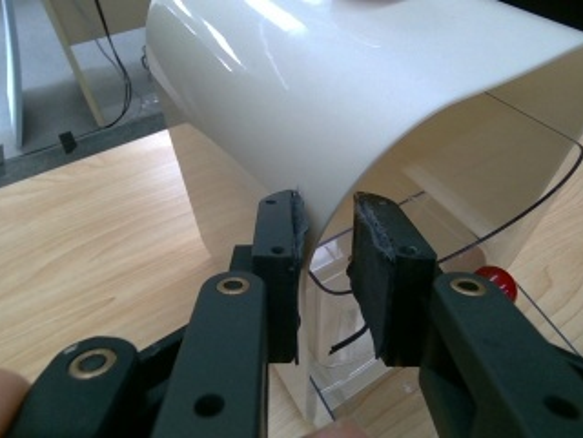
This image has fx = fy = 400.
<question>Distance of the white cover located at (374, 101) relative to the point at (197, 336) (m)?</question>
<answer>That's roughly 0.068 metres.</answer>
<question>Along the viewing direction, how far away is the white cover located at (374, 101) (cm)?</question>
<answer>Depth: 9.5 centimetres.</answer>
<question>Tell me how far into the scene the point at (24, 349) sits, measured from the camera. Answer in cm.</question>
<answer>The depth is 27.7 centimetres.</answer>
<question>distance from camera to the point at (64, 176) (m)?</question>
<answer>Roughly 0.398 metres.</answer>
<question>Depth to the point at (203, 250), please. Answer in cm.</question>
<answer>The depth is 33.1 centimetres.</answer>
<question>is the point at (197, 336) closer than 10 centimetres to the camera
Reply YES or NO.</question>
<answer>YES</answer>
